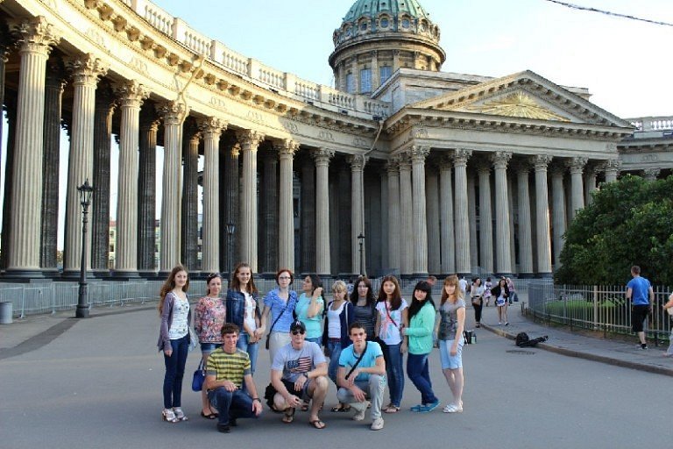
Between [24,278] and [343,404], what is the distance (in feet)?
50.7

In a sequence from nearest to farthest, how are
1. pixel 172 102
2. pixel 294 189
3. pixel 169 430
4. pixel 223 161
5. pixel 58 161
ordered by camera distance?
pixel 169 430, pixel 58 161, pixel 172 102, pixel 223 161, pixel 294 189

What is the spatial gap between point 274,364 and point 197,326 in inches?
44.9

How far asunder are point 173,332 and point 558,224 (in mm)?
41661

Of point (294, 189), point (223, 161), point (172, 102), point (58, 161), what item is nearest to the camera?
point (58, 161)

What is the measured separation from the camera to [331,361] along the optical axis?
842 centimetres

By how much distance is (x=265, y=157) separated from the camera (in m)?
38.9

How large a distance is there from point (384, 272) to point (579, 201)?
1436 cm

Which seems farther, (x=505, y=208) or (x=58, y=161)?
(x=505, y=208)

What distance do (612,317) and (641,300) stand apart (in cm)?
272

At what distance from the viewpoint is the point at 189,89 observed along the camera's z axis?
30234 millimetres

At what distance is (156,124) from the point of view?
1224 inches

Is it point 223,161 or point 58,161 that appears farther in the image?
point 223,161

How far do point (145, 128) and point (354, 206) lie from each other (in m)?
15.0

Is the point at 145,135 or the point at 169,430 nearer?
the point at 169,430

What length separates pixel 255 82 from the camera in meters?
34.5

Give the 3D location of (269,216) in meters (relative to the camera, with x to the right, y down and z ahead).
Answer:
(-3.99, -0.49, 37.78)

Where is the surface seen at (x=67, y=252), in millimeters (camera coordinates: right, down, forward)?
(-10163, 1041, 23969)

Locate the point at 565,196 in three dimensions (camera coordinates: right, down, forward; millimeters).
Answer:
(17589, -2119, 48781)

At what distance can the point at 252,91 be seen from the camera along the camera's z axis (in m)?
33.4

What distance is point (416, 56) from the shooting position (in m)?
61.5

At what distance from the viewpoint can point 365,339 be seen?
8.00m

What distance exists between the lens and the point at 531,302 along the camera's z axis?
78.4ft
